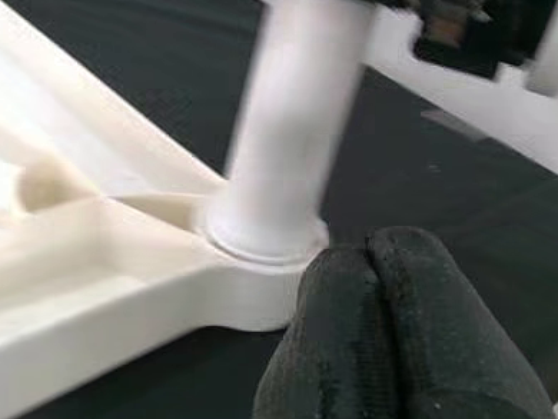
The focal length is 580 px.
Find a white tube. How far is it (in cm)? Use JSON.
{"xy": [305, 77], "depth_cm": 19.8}
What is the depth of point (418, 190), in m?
0.392
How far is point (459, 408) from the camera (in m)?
0.058
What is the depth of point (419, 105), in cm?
50.6
